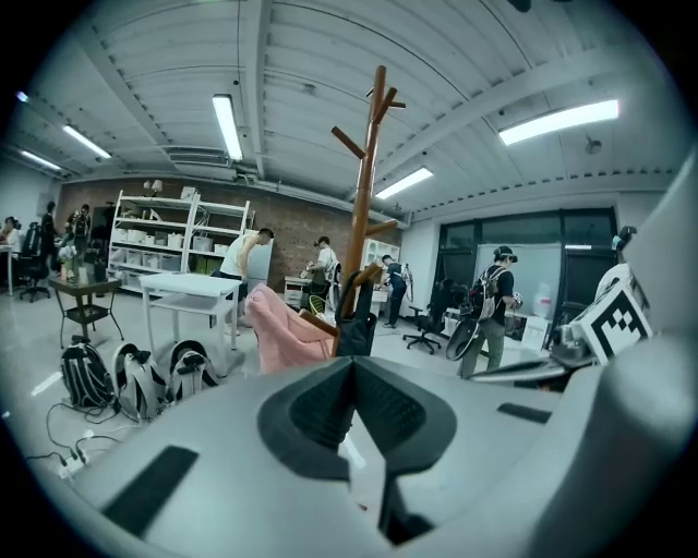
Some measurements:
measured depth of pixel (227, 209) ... 2.32 m
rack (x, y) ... (365, 184)
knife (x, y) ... knife not visible
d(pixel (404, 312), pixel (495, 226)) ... 2.66 m
